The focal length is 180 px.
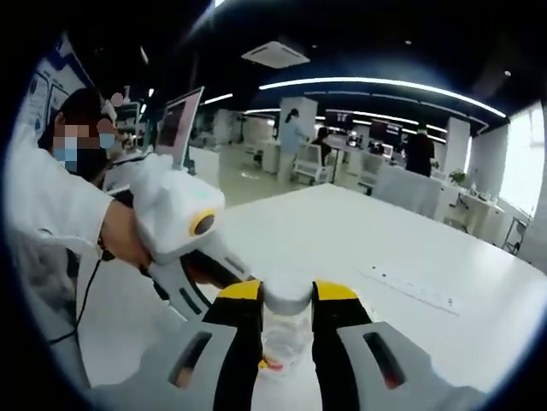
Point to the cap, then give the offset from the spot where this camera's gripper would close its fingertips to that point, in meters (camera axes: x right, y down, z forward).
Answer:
[287,296], offset (-0.009, 0.000, -0.034)

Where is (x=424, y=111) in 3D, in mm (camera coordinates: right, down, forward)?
(3853, -2412, 3390)

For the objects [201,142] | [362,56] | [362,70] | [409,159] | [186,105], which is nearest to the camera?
[186,105]

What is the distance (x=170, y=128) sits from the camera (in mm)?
504

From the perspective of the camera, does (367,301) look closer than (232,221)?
Yes

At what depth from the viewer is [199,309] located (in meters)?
0.118

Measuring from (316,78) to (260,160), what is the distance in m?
2.568

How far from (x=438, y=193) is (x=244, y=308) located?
3.892 ft

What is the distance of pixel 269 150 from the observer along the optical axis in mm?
4216

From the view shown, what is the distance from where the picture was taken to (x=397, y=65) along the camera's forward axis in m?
2.098

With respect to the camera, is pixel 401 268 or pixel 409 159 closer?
pixel 401 268

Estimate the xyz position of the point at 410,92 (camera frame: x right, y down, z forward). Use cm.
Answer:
(313.7, -266.2, 304.6)

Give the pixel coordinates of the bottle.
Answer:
(286, 343)

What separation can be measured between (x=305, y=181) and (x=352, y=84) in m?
3.020

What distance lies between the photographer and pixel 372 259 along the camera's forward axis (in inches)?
15.69

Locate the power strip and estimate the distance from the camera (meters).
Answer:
(411,288), 0.293 meters

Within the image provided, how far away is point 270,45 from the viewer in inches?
81.22

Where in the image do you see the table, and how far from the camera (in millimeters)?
(341, 231), 526 millimeters

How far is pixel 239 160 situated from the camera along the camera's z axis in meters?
4.656

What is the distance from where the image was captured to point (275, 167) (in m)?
4.168

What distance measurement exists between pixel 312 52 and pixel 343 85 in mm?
1731
